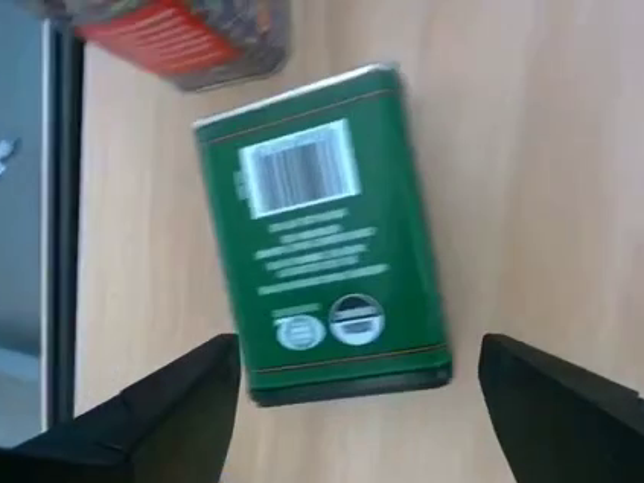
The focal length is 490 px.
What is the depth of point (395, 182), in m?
0.122
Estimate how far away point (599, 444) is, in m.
0.069
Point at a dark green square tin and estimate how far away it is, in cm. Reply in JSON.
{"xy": [322, 229], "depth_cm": 12.8}
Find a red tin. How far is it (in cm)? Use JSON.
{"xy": [184, 35], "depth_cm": 12.4}
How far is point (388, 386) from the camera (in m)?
0.127
